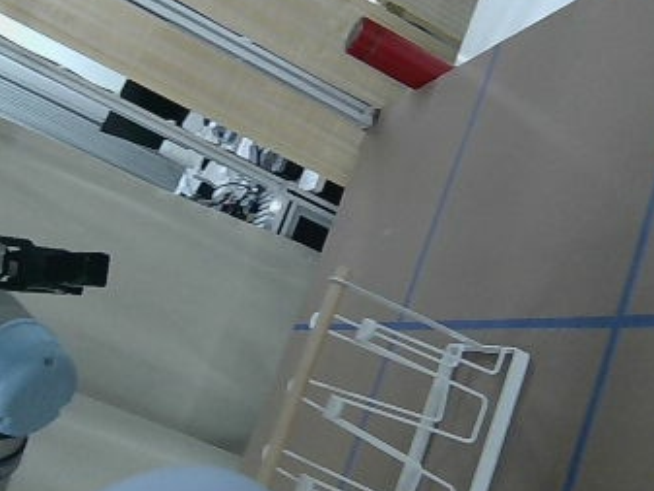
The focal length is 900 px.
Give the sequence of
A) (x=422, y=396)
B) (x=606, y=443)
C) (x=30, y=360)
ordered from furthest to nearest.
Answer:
(x=422, y=396)
(x=606, y=443)
(x=30, y=360)

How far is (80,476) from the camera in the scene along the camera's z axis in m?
1.783

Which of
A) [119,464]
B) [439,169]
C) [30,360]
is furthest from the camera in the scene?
[119,464]

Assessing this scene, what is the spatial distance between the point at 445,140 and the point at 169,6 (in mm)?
507

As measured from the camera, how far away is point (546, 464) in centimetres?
72.5

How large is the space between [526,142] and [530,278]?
0.649 feet

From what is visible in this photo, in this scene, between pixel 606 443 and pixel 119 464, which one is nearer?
pixel 606 443

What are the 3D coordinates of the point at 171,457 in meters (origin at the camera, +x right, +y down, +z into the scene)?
(-0.325, 0.443, 1.857)

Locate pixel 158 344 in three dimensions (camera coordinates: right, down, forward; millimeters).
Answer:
(-372, 218, 1954)

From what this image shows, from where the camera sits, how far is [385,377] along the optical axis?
1068 millimetres

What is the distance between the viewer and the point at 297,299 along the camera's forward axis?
81.62 inches

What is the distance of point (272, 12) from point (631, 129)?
1.211 m

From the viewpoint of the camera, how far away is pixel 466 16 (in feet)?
6.918

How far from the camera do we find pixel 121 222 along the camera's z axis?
76.68 inches

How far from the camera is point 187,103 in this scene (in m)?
1.933

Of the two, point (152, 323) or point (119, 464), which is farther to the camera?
point (152, 323)

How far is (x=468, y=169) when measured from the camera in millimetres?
1106

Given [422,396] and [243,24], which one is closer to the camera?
[422,396]

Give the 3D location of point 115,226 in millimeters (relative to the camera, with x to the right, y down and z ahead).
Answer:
(-464, -43, 1941)

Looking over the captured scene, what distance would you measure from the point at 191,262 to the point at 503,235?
45.17 inches

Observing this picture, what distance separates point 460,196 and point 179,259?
1021 mm

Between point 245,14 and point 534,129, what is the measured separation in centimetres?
103.9

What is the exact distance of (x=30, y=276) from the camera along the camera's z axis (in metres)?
0.600
